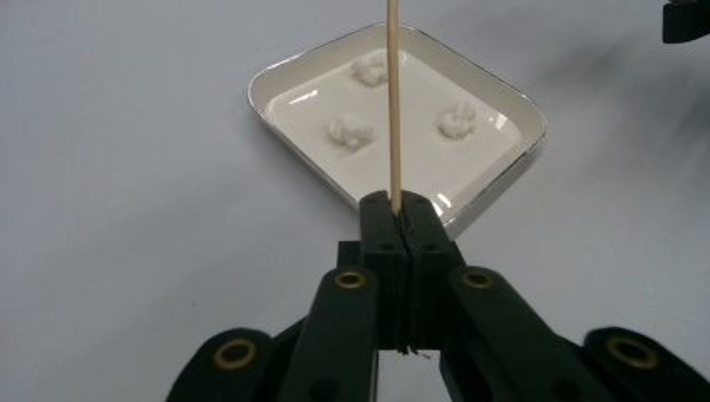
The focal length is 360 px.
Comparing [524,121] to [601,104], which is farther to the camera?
[601,104]

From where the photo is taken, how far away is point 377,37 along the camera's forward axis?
280 mm

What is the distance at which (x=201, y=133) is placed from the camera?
220mm

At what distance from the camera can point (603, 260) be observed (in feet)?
0.645

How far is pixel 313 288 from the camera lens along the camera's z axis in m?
0.171

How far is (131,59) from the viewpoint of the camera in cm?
25.3

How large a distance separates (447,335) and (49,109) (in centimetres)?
26.3

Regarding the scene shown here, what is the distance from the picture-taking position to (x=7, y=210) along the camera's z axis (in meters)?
0.177

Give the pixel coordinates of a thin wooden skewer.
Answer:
(394, 101)

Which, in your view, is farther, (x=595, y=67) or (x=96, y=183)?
(x=595, y=67)

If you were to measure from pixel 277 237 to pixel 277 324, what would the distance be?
0.044 metres

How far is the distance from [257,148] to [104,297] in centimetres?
10.8

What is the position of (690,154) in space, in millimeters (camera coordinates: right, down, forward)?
(237, -33, 255)

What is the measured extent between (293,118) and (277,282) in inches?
4.35

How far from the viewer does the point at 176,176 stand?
200 millimetres

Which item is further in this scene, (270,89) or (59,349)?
(270,89)

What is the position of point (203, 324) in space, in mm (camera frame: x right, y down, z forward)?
(-66, 53, 156)

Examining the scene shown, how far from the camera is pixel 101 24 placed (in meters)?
0.273
